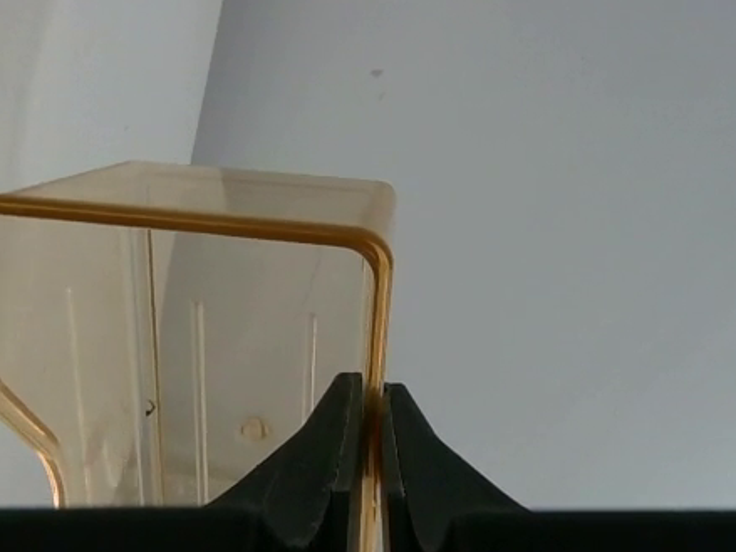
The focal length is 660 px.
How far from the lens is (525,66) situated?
567 millimetres

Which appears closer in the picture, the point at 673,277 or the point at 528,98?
the point at 528,98

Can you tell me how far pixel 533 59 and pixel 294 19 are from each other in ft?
0.673

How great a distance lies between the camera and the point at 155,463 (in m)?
0.200

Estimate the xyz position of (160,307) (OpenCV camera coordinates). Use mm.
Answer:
(-58, 9, 186)

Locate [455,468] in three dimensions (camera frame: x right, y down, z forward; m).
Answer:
(0.012, 0.026, 0.089)

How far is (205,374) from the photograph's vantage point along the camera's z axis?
194 millimetres

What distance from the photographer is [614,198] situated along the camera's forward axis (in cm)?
61.0

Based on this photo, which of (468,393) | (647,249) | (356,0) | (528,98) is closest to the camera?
(356,0)

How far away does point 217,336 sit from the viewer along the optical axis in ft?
0.622

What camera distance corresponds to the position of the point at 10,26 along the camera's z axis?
169mm

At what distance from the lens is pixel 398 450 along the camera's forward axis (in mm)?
96

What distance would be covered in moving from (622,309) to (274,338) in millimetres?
547

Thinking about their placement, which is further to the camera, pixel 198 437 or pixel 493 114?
pixel 493 114

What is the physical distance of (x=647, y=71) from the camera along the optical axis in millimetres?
561

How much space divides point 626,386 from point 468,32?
1.321ft

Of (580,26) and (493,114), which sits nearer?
(580,26)

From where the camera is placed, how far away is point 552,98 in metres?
0.580

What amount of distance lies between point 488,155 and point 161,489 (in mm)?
474

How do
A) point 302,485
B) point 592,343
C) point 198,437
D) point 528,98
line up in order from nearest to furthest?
point 302,485 → point 198,437 → point 528,98 → point 592,343

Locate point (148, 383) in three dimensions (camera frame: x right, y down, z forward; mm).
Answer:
(-64, 31, 192)

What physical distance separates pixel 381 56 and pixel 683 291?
1.206ft

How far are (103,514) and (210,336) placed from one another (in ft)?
0.521
